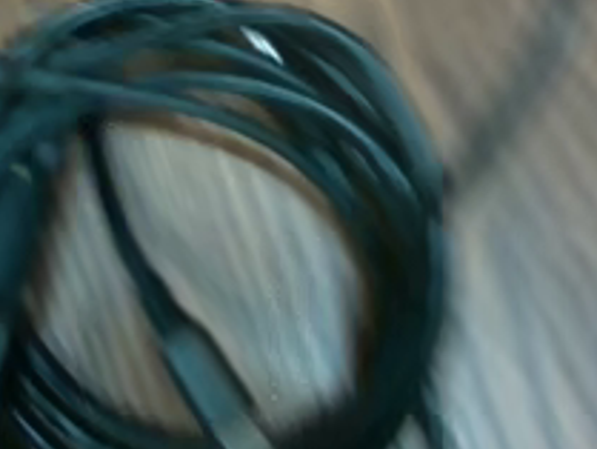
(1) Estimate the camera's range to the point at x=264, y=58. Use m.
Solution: 0.215 m
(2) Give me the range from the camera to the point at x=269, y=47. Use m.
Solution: 0.216 m
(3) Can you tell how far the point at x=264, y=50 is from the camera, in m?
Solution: 0.216 m
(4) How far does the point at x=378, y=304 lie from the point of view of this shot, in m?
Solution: 0.219 m
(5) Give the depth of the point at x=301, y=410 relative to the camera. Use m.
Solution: 0.214 m
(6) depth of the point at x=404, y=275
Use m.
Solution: 0.216 m
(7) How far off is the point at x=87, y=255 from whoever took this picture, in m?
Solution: 0.211 m
